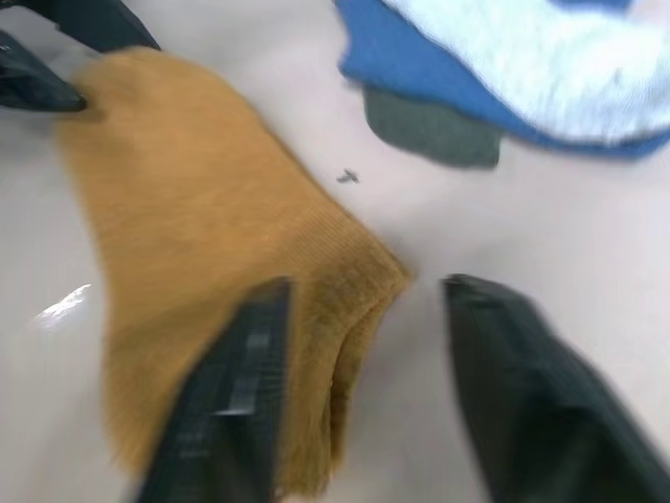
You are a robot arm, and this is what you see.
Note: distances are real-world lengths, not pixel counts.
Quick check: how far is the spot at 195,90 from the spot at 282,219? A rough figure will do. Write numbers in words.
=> three inches
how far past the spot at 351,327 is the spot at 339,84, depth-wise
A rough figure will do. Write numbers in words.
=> three inches
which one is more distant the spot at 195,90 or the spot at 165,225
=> the spot at 195,90
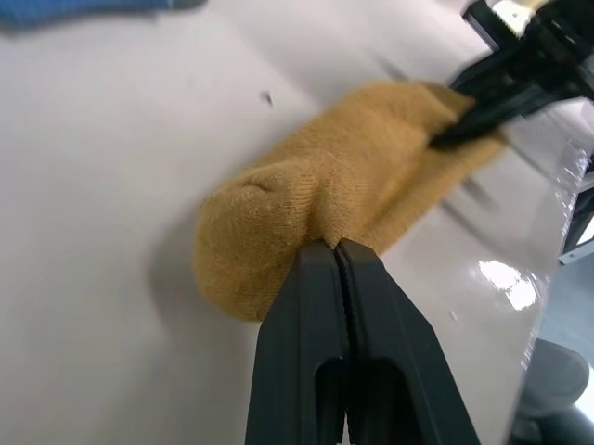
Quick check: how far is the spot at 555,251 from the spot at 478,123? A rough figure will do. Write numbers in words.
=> three inches
